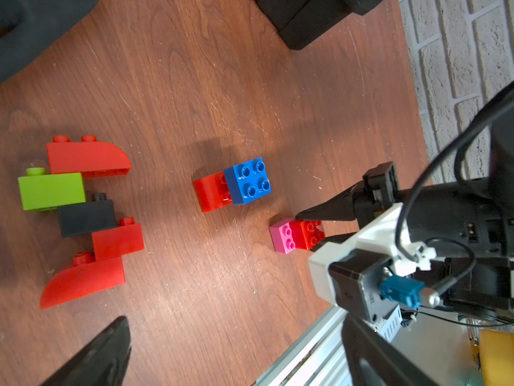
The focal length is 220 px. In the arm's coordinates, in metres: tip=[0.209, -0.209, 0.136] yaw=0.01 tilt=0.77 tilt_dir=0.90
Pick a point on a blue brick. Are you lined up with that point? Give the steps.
Blue brick: at (246, 176)
Going straight down, the gripper lands at: (167, 269)
Offset right in the picture ≈ 0.048 m
Offset up in the picture ≈ 0.077 m
Picture right, in the arm's axes = (cos(yaw), sin(yaw)) = (cos(0.01), sin(0.01)) = (1.000, 0.010)
Picture up, in the arm's axes = (-sin(yaw), cos(yaw)) = (-0.010, 1.000)
Move = offset right × picture right + offset up × picture up = 0.048 × (1.000, 0.010) + 0.077 × (-0.010, 1.000) = (0.047, 0.077) m
Goal = tip + move = (0.209, -0.209) + (0.047, 0.077) = (0.256, -0.132) m
Distance to move = √(0.047² + 0.077²) = 0.090 m
Lined up (within 0.02 m)? 0.090 ≥ 0.02, so no
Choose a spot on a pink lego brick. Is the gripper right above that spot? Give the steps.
Pink lego brick: at (280, 229)
Going straight down, the gripper lands at: (167, 269)
Offset right in the picture ≈ 0.124 m
Offset up in the picture ≈ 0.032 m
Picture right, in the arm's axes = (cos(yaw), sin(yaw)) = (cos(0.01), sin(0.01)) = (1.000, 0.010)
Picture up, in the arm's axes = (-sin(yaw), cos(yaw)) = (-0.010, 1.000)
Move = offset right × picture right + offset up × picture up = 0.124 × (1.000, 0.010) + 0.032 × (-0.010, 1.000) = (0.124, 0.033) m
Goal = tip + move = (0.209, -0.209) + (0.124, 0.033) = (0.333, -0.176) m
Distance to move = √(0.124² + 0.033²) = 0.128 m
Lined up (within 0.02 m)? 0.128 ≥ 0.02, so no
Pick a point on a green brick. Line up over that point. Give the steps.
Green brick: at (47, 190)
Going straight down, the gripper lands at: (167, 269)
Offset right in the picture ≈ -0.084 m
Offset up in the picture ≈ 0.060 m
Picture right, in the arm's axes = (cos(yaw), sin(yaw)) = (cos(0.01), sin(0.01)) = (1.000, 0.010)
Picture up, in the arm's axes = (-sin(yaw), cos(yaw)) = (-0.010, 1.000)
Move = offset right × picture right + offset up × picture up = -0.084 × (1.000, 0.010) + 0.060 × (-0.010, 1.000) = (-0.085, 0.059) m
Goal = tip + move = (0.209, -0.209) + (-0.085, 0.059) = (0.124, -0.150) m
Distance to move = √((-0.085)² + 0.059²) = 0.103 m
Already lined up (within 0.02 m)? 0.103 ≥ 0.02, so no
